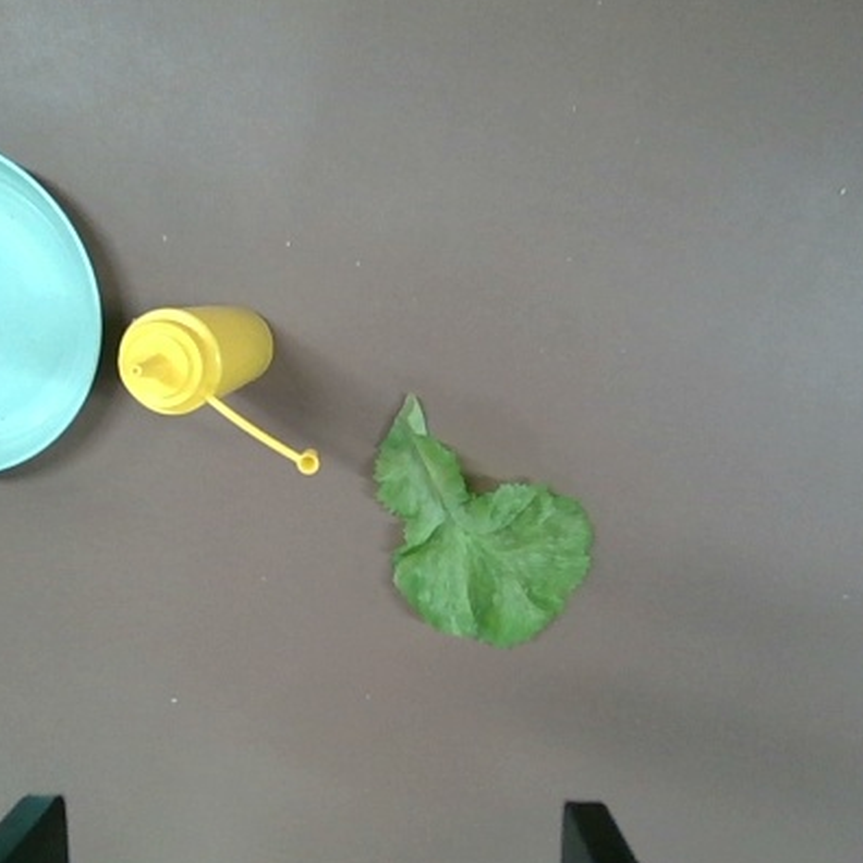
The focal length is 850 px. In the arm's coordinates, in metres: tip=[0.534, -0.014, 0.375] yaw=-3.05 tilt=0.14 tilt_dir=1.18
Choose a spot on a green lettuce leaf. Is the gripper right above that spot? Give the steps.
Green lettuce leaf: at (487, 543)
Spot straight below the gripper: (393, 467)
Gap right in the picture ~ 0.058 m
Gap up in the picture ~ -0.047 m
Picture right, in the arm's axes = (cos(yaw), sin(yaw)) = (cos(-3.05), sin(-3.05)) = (-0.996, -0.091)
Picture up, in the arm's axes = (-sin(yaw), cos(yaw)) = (0.091, -0.996)
Move = gap right * picture right + gap up * picture up = 0.058 * (-0.996, -0.091) + (-0.047) * (0.091, -0.996) = (-0.062, 0.042) m
New position = tip + move = (0.534, -0.014) + (-0.062, 0.042) = (0.472, 0.028) m
Distance to move = sqrt((-0.062)**2 + 0.042**2) = 0.075 m
Lined up (within 0.02 m)? 0.075 >= 0.02, so no
